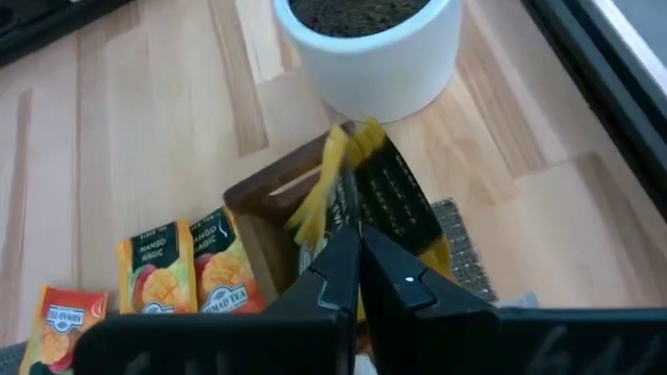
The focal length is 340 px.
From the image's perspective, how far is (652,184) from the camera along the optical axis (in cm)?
16.4

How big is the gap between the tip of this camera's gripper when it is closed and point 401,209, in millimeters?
23

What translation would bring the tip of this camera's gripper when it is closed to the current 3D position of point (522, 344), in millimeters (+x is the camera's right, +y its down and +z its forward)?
(9, -2, -74)

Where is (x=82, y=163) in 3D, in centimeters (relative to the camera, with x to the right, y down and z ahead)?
(-20.4, -1.8, 27.7)

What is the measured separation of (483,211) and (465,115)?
0.059 meters

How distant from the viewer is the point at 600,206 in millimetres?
171

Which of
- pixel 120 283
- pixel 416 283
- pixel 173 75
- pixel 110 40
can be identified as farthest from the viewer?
pixel 110 40

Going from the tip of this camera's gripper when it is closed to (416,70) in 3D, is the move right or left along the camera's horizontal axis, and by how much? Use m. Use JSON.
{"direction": "right", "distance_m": 0.033}

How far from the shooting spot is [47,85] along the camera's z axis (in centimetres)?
31.9

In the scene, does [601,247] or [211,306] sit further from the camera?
[211,306]

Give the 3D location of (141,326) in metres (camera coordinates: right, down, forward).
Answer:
(-0.019, 0.014, 0.034)

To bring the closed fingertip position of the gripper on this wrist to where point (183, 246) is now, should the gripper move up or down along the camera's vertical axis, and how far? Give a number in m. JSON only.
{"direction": "down", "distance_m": 0.021}

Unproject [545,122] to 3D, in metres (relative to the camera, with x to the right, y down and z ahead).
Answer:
(0.121, -0.035, 0.189)

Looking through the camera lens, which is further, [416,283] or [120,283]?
[120,283]

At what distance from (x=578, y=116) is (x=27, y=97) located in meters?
0.451

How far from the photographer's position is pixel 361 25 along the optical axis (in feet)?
0.515

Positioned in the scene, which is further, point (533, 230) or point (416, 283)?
point (533, 230)

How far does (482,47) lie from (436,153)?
76 mm

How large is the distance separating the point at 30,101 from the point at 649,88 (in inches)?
18.42

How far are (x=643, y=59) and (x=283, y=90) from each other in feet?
0.674

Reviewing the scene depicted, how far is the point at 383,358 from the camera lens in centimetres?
8.0

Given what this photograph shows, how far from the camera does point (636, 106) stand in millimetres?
164

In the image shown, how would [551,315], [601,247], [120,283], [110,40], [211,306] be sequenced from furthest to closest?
[110,40] > [120,283] > [211,306] > [601,247] > [551,315]

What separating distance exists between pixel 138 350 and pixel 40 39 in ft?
1.405

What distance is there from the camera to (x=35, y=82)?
12.80 inches

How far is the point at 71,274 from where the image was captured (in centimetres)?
24.7

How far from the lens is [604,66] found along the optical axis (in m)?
0.173
